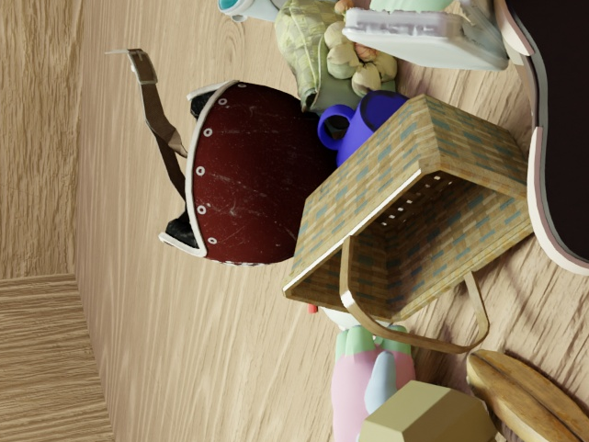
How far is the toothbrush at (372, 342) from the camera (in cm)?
105.3
